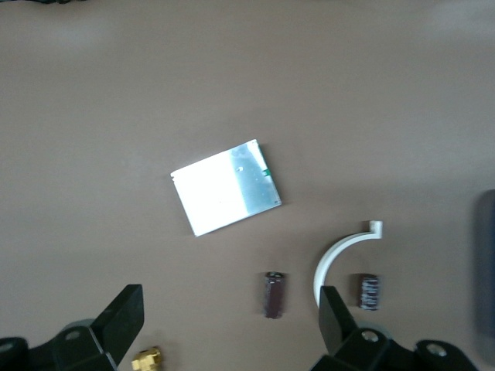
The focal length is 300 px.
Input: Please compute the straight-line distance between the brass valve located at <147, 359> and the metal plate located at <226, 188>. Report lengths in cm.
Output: 29.0
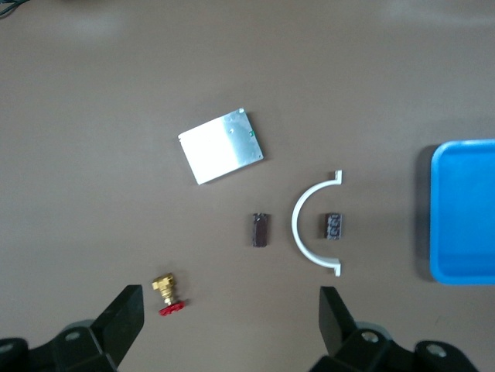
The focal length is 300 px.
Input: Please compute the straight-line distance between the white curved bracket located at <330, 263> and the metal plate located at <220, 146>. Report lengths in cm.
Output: 30.0
